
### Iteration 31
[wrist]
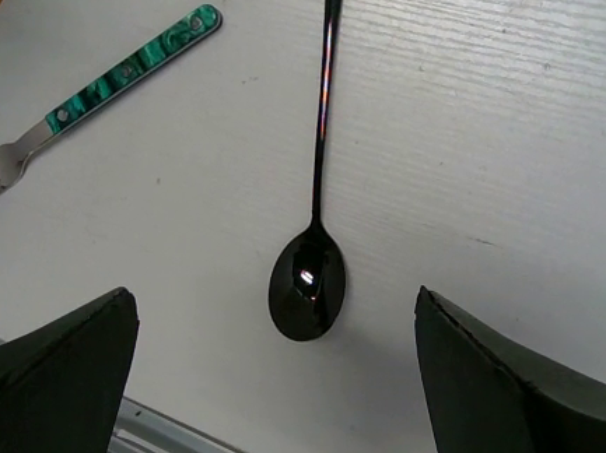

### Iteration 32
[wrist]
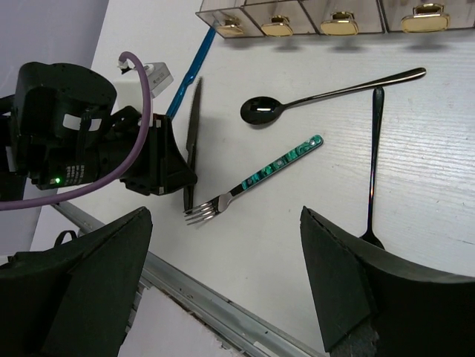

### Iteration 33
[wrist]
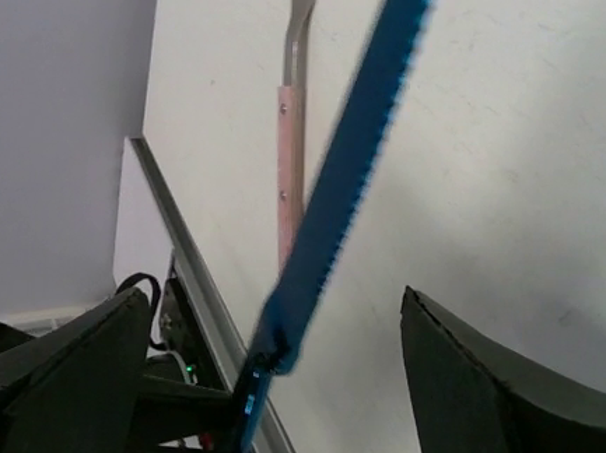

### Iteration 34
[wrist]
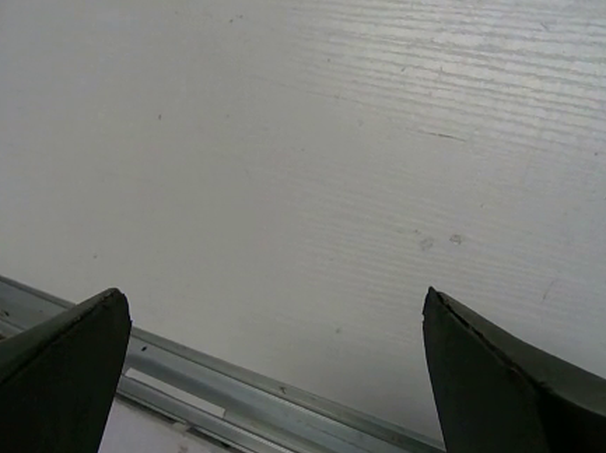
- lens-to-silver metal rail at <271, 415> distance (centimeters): 32
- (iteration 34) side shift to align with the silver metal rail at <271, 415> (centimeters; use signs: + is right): -1
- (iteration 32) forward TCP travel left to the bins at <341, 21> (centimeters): 24
